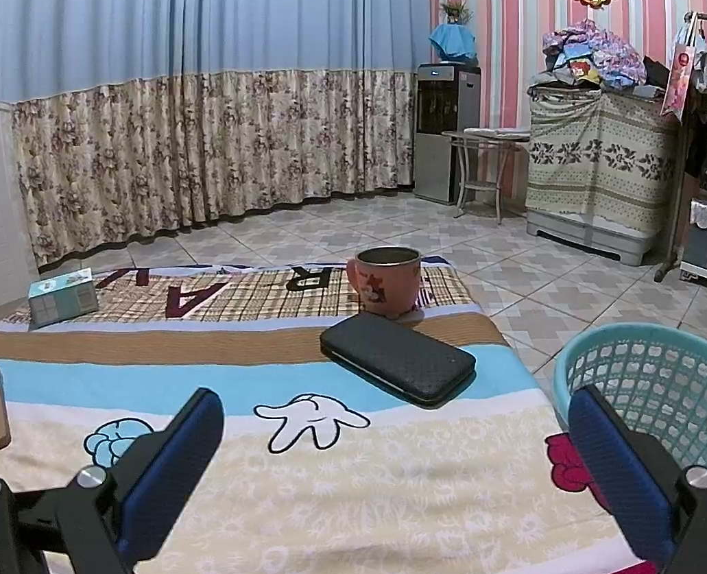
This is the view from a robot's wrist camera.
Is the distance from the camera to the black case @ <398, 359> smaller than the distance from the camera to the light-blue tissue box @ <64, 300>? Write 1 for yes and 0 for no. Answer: 1
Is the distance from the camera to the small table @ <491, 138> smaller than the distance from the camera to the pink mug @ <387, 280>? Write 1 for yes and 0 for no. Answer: 0
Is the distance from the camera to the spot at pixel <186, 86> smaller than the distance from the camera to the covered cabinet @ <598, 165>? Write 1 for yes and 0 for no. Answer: 0
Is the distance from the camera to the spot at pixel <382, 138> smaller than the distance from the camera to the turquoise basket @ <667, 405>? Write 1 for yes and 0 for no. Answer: 0
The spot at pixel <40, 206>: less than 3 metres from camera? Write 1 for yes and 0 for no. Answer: 1
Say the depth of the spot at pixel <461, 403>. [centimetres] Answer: 36.2 centimetres
